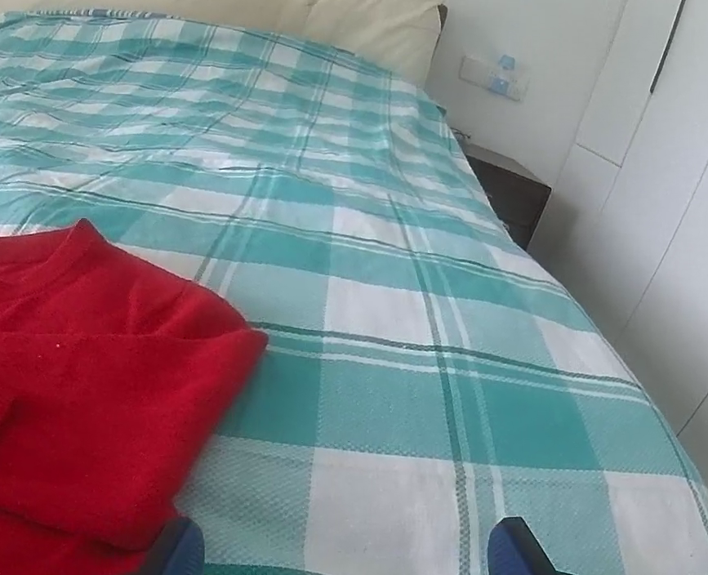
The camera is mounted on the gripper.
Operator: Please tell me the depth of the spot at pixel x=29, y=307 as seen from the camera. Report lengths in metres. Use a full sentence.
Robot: From the viewpoint of this photo, the spot at pixel x=29, y=307 is 0.270 m away.
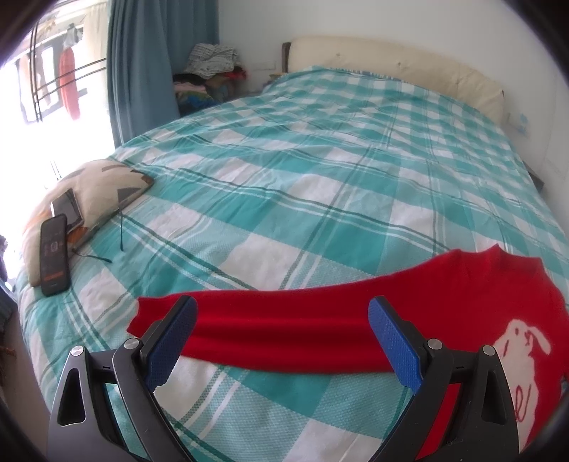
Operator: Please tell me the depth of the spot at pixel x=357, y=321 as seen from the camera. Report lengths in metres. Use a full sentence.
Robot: From the viewpoint of this photo, the spot at pixel x=357, y=321 is 0.197 m away.
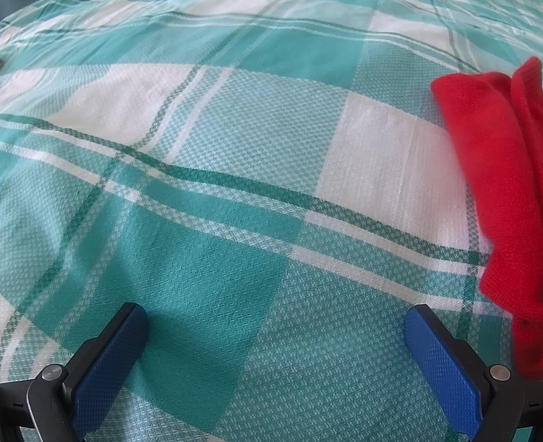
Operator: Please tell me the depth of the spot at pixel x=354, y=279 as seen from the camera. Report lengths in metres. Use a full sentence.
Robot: From the viewpoint of this photo, the spot at pixel x=354, y=279 is 0.105 m away.
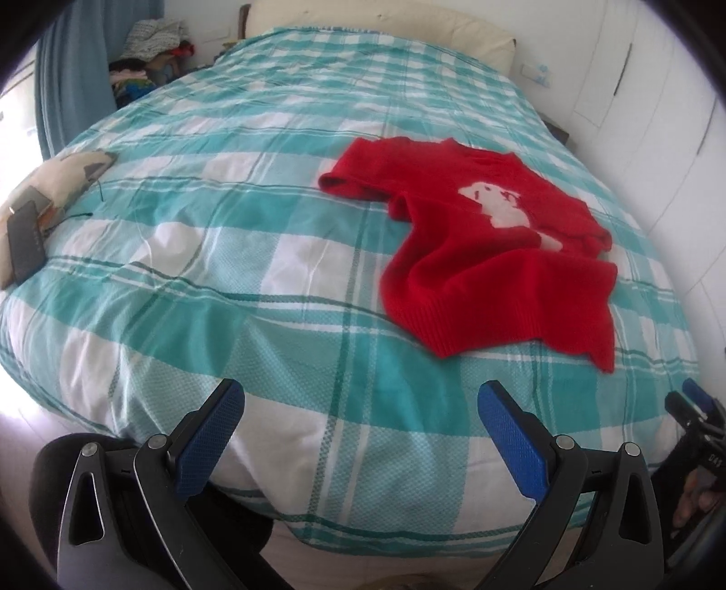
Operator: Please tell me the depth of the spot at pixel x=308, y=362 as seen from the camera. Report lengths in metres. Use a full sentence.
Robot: From the viewpoint of this photo, the spot at pixel x=308, y=362 is 0.185 m away.
